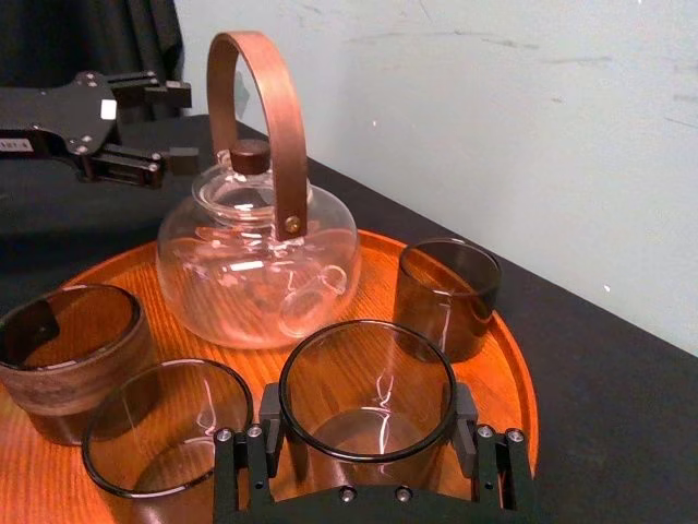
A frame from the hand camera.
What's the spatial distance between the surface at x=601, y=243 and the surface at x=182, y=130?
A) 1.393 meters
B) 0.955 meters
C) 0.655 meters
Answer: C)
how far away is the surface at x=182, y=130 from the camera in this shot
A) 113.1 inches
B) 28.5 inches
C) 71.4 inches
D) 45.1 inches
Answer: B)
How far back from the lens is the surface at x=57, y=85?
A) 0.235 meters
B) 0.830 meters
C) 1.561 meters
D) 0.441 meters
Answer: B)
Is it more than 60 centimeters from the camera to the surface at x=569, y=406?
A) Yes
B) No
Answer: B)
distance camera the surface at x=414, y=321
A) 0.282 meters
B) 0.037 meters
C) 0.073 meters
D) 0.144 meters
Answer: A)
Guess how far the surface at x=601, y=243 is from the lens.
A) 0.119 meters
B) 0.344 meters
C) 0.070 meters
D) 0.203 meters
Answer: B)
